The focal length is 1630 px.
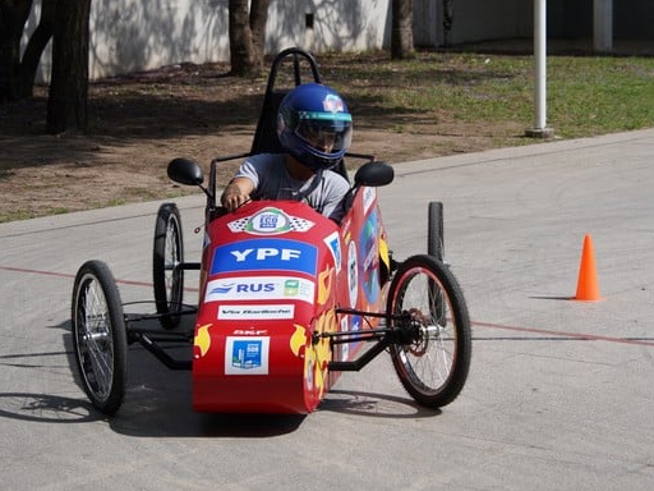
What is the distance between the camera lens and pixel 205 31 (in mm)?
29670

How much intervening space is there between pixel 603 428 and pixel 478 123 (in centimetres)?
1328

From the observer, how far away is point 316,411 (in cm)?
723

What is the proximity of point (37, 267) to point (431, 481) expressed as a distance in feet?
17.5

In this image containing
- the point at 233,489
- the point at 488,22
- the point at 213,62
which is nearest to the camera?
the point at 233,489

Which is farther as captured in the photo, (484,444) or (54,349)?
(54,349)

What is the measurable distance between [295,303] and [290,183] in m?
1.21

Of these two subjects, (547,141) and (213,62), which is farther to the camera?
(213,62)

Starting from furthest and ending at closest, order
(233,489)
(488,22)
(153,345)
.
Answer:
(488,22) → (153,345) → (233,489)

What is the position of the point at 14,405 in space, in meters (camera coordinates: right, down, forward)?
(-1.41, 0.72, 7.39)

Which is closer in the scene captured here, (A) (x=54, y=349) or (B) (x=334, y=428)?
(B) (x=334, y=428)

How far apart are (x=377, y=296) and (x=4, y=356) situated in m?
1.95

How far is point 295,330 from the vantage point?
673cm

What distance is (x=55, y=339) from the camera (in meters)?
8.74

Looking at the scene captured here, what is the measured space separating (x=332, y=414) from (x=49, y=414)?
1259 mm

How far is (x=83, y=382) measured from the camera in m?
7.40

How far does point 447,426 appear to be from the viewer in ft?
22.8

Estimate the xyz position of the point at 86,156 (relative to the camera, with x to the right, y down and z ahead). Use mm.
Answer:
(-2493, -920, 16942)

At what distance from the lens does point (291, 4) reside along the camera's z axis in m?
31.7

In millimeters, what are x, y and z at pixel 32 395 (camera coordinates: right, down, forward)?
(-1364, 696, 7582)

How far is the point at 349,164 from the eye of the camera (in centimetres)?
1657

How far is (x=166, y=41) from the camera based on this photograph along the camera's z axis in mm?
28776

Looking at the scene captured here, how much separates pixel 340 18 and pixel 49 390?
25.9 meters
